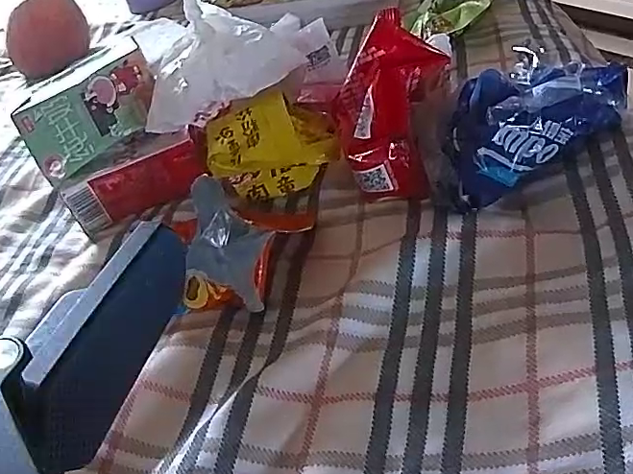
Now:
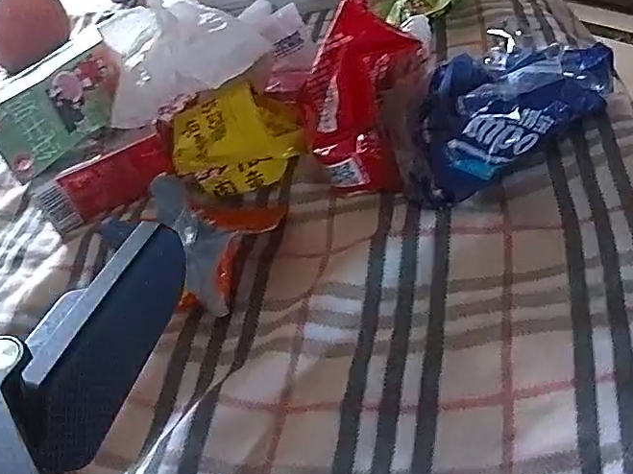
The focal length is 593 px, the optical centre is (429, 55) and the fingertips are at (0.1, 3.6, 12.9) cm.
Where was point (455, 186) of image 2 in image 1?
[481, 192]
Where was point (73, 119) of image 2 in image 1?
[106, 123]
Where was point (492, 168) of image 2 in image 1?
[516, 175]
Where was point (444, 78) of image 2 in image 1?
[474, 90]
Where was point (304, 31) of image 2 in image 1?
[331, 46]
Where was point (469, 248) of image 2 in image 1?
[493, 250]
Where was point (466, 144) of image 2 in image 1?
[494, 152]
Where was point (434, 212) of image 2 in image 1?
[460, 217]
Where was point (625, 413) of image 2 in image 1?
out of view
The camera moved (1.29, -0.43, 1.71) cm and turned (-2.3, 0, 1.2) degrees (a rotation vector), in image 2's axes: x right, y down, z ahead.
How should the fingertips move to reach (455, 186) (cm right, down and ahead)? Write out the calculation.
In image 1: (481, 192)
Lens distortion: small
Corrected for the turn = (481, 192) rotated by (2.3, 0, -1.2) degrees = (483, 166)
Shift in x = 483 - 455 = 28 px
Pixels from centre = 483 - 429 = 54 px
Depth = (focal length * move right - pixels from centre * move ahead) / shift = (593 * 1.29 - 54 * 1.71) / 28 = (764.97 - 92.34) / 28 = 672.63 / 28 = 24.0 cm
Right of the camera = (x - centre x) * depth / focal length = (455 - 429) * 24.0 / 593 = 1.1 cm
Down from the camera = (y - centre y) * depth / focal length = (186 - 55) * 24.0 / 593 = 5.3 cm
From the fingertips = (right, down, depth) - fingertips = (1.1, 5.3, 24.0) - (0.1, 3.6, 12.9) = (1.0, 1.7, 11.1) cm
Between the fingers? no
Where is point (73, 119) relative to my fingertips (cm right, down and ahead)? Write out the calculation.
In image 1: (106, 123)
Lens distortion: too large to triangulate
Depth ~ 27.5 cm
Right of the camera ~ -19.1 cm
Down from the camera ~ 3.4 cm
From the fingertips = (right, down, depth) - fingertips = (-19.1, 3.4, 27.5) - (0.1, 3.6, 12.9) = (-19.2, -0.2, 14.6) cm
Between the fingers? no
